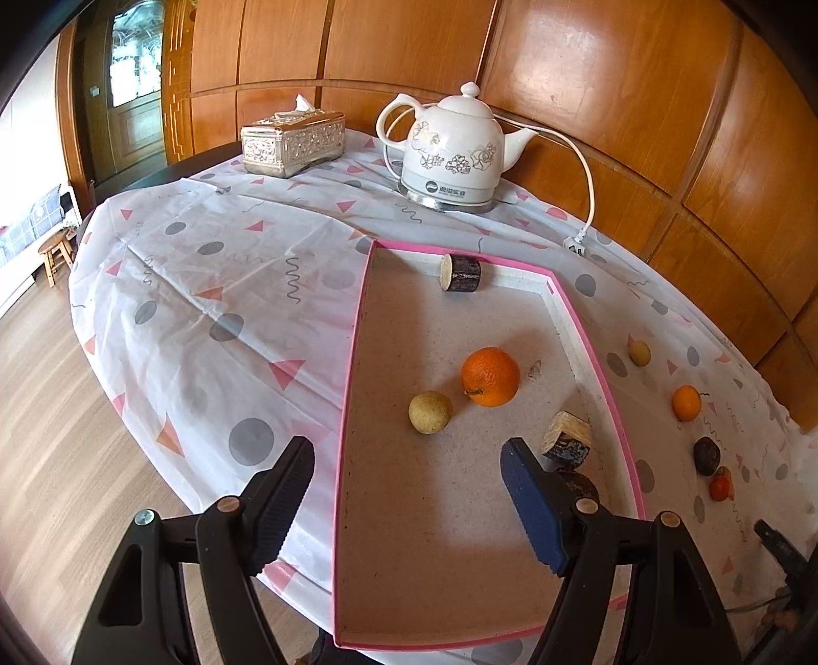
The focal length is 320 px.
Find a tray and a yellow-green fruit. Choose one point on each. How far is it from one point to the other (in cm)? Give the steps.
Tray: pixel (435, 564), depth ≈ 14.1 cm
Yellow-green fruit: pixel (430, 409), depth ≈ 17.7 cm
Difference across the image ≈ 8.0 cm
Depth difference = 17.7 - 14.1 = 3.6 cm
Distance = sqrt(difference across the image^2 + depth difference^2) = sqrt(8.0^2 + 3.6^2) = 8.8 cm
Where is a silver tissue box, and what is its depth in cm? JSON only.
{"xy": [282, 144], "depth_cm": 38.5}
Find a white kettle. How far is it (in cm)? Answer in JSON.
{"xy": [455, 151], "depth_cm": 34.3}
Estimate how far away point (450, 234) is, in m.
0.336
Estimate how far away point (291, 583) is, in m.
0.141
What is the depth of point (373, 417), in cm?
19.2
